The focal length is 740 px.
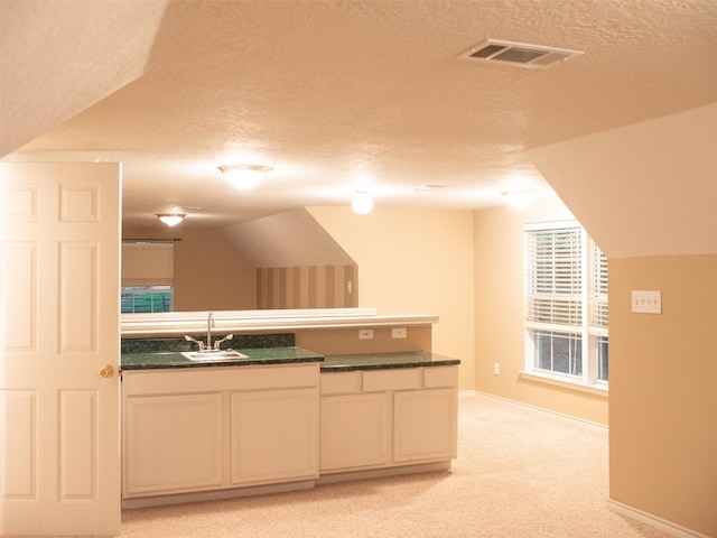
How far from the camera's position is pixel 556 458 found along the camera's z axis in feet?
17.7

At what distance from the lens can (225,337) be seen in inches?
188

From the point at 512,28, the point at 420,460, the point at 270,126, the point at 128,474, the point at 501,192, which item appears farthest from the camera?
the point at 501,192

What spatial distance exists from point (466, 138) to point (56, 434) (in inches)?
103

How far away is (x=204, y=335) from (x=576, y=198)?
2540mm

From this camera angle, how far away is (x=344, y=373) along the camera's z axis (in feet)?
15.7

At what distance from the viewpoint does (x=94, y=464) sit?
3807 mm

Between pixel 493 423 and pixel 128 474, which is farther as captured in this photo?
pixel 493 423

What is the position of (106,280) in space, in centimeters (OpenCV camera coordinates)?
(-129, 6, 381)

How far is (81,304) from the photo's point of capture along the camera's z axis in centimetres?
380

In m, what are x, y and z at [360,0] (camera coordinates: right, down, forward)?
(0.00, -0.70, 1.95)

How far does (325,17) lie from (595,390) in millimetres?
5040

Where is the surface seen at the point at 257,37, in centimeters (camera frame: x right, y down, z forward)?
(-31, -70, 224)

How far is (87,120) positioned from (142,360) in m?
1.58

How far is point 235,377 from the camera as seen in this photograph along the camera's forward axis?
441 centimetres

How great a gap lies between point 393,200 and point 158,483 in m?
3.68

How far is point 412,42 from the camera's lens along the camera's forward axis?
2291mm

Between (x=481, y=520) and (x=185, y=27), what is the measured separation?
3.09 m

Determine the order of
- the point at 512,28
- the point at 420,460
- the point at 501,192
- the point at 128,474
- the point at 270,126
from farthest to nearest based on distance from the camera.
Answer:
the point at 501,192 → the point at 420,460 → the point at 128,474 → the point at 270,126 → the point at 512,28

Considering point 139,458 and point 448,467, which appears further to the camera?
point 448,467

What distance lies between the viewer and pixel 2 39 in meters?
2.01

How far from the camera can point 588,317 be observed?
644 centimetres

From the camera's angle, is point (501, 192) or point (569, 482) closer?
point (569, 482)
